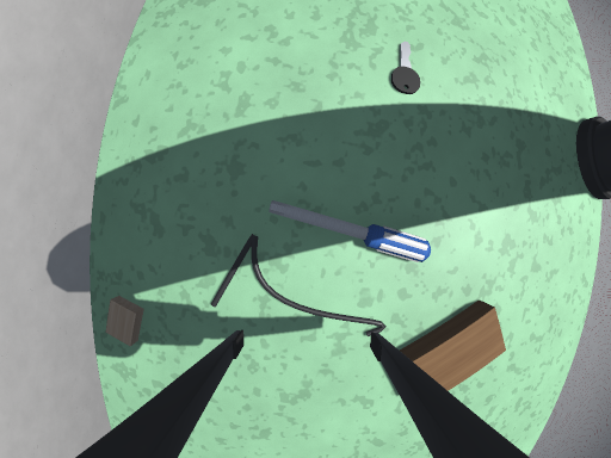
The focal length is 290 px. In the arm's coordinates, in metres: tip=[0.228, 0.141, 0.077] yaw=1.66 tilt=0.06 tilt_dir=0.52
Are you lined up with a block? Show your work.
Block: at (460, 345)
Where the gripper would land: (305, 315)
Error right in the picture ≈ 0.112 m
Error up in the picture ≈ -0.021 m
Picture right, in the arm's axes = (cos(yaw), sin(yaw)) = (cos(1.66), sin(1.66)) = (-0.089, 0.996)
Picture up, in the arm's axes = (-sin(yaw), cos(yaw)) = (-0.996, -0.089)
Move = error right * picture right + error up * picture up = 0.112 * (-0.089, 0.996) + (-0.021) * (-0.996, -0.089) = (0.011, 0.113) m
New position = tip + move = (0.228, 0.141) + (0.011, 0.113) = (0.239, 0.254) m
Distance to move = sqrt(0.011^2 + 0.113^2) = 0.114 m
Lined up (within 0.02 m)? 0.114 >= 0.02, so no
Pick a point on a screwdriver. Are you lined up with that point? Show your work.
Screwdriver: at (370, 235)
Where the gripper would land: (305, 315)
Error right in the picture ≈ 0.040 m
Error up in the picture ≈ 0.058 m
Picture right, in the arm's axes = (cos(yaw), sin(yaw)) = (cos(1.66), sin(1.66)) = (-0.089, 0.996)
Picture up, in the arm's axes = (-sin(yaw), cos(yaw)) = (-0.996, -0.089)
Move = error right * picture right + error up * picture up = 0.040 * (-0.089, 0.996) + 0.058 * (-0.996, -0.089) = (-0.061, 0.035) m
New position = tip + move = (0.228, 0.141) + (-0.061, 0.035) = (0.167, 0.176) m
Distance to move = sqrt((-0.061)^2 + 0.035^2) = 0.070 m
Lined up (within 0.02 m)? 0.070 >= 0.02, so no
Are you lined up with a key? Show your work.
Key: at (405, 73)
Where the gripper would land: (305, 315)
Error right in the picture ≈ 0.073 m
Error up in the picture ≈ 0.179 m
Picture right, in the arm's axes = (cos(yaw), sin(yaw)) = (cos(1.66), sin(1.66)) = (-0.089, 0.996)
Picture up, in the arm's axes = (-sin(yaw), cos(yaw)) = (-0.996, -0.089)
Move = error right * picture right + error up * picture up = 0.073 * (-0.089, 0.996) + 0.179 * (-0.996, -0.089) = (-0.185, 0.057) m
New position = tip + move = (0.228, 0.141) + (-0.185, 0.057) = (0.043, 0.198) m
Distance to move = sqrt((-0.185)^2 + 0.057^2) = 0.194 m
Lined up (within 0.02 m)? 0.194 >= 0.02, so no
